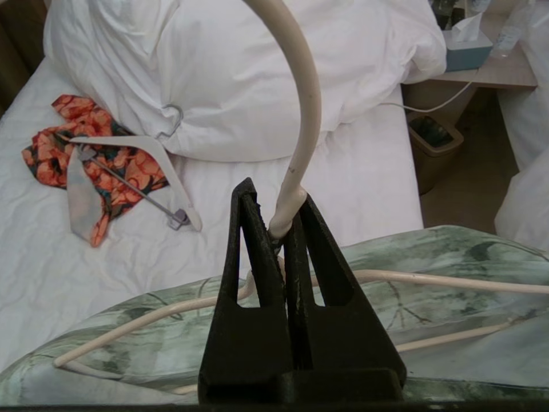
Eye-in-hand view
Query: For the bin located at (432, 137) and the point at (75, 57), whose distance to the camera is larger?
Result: bin located at (432, 137)
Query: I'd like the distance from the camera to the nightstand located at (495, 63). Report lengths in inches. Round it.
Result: 53
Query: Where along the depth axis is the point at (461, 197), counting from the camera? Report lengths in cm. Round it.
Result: 159
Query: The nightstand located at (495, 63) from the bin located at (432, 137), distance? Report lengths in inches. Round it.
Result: 13
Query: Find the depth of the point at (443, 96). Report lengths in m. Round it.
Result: 1.36
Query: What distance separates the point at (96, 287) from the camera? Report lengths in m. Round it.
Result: 0.76
